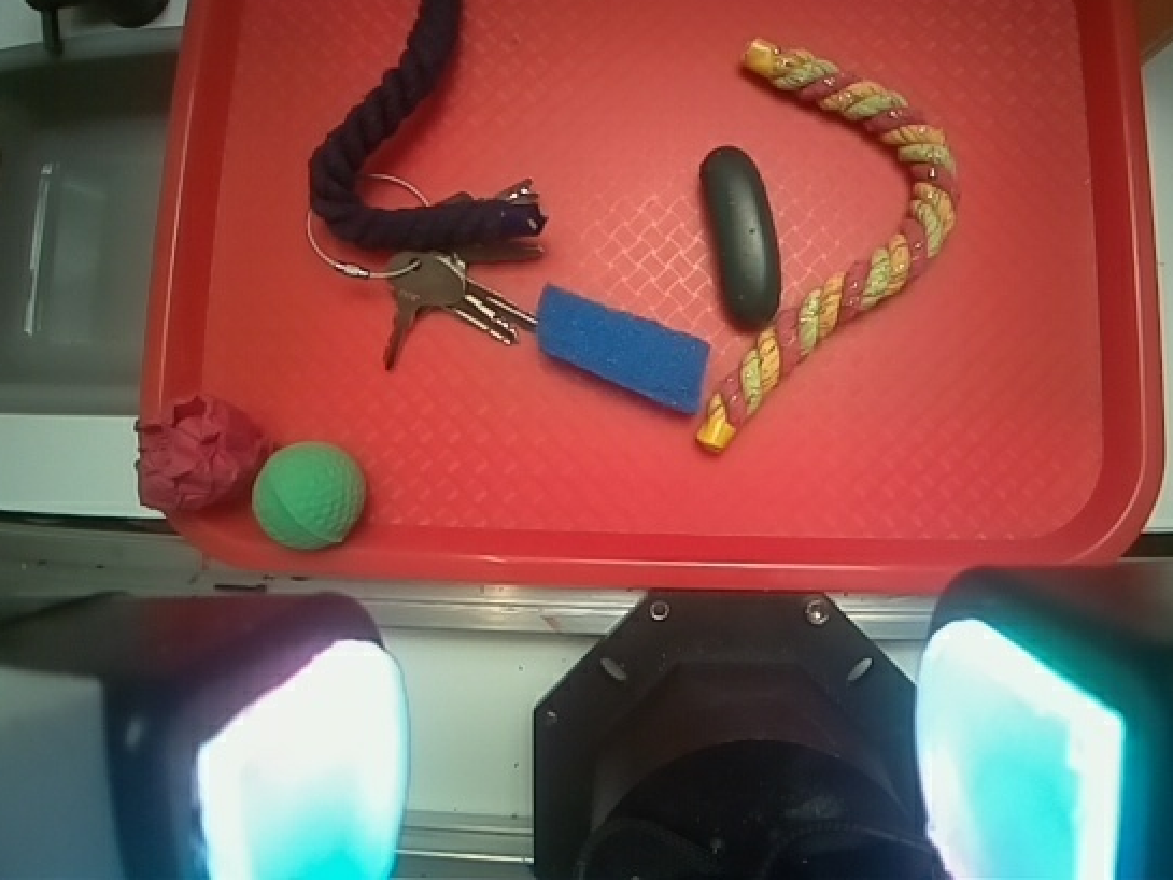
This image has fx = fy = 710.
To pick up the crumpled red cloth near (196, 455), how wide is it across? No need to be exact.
5 cm.
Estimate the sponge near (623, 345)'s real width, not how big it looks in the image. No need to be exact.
3 cm.
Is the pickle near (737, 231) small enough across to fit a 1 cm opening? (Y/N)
N.
